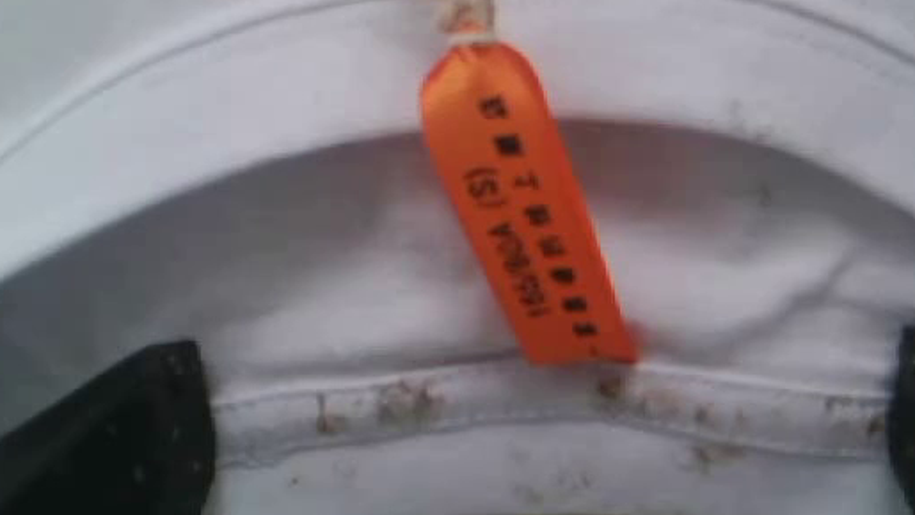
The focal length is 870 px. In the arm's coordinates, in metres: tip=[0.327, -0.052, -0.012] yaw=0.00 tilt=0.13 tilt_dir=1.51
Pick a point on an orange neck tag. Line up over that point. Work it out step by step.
Orange neck tag: pixel (523, 206)
Where the gripper would land: (551, 384)
Offset right in the image ≈ -0.004 m
Offset up in the image ≈ 0.030 m
Image right, in the arm's axes = (cos(yaw), sin(yaw)) = (cos(0.00), sin(0.00)) = (1.000, 0.000)
Image up, in the arm's axes = (-sin(yaw), cos(yaw)) = (0.000, 1.000)
Move = offset right · image right + offset up · image up = -0.004 · (1.000, 0.000) + 0.030 · (0.000, 1.000) = (-0.004, 0.030) m
Goal = tip + move = (0.327, -0.052) + (-0.004, 0.030) = (0.323, -0.022) m
Distance to move = √((-0.004)² + 0.030²) = 0.030 m
Already lined up (within 0.02 m)? 0.030 ≥ 0.02, so no
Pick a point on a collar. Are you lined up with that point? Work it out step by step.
Collar: pixel (562, 437)
Where the gripper would land: (551, 384)
Offset right in the image ≈ 0.001 m
Offset up in the image ≈ -0.009 m
Image right, in the arm's axes = (cos(yaw), sin(yaw)) = (cos(0.00), sin(0.00)) = (1.000, 0.000)
Image up, in the arm's axes = (-sin(yaw), cos(yaw)) = (0.000, 1.000)
Move = offset right · image right + offset up · image up = 0.001 · (1.000, 0.000) + (-0.009) · (0.000, 1.000) = (0.001, -0.009) m
Goal = tip + move = (0.327, -0.052) + (0.001, -0.009) = (0.328, -0.061) m
Distance to move = √(0.001² + (-0.009)²) = 0.009 m
Lined up (within 0.02 m)? 0.009 < 0.02, so yes
